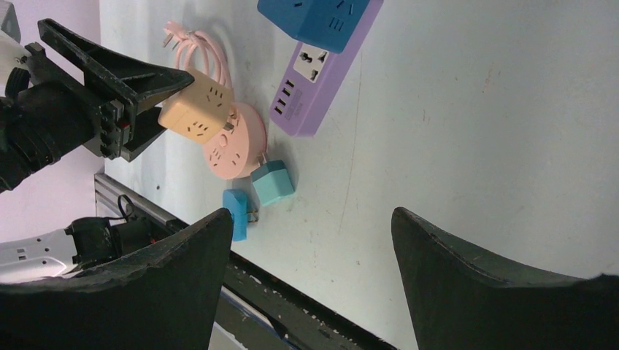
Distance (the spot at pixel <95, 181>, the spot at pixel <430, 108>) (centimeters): 85.2
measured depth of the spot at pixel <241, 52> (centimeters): 40.9
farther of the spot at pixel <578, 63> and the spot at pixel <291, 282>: spot at pixel <291, 282>
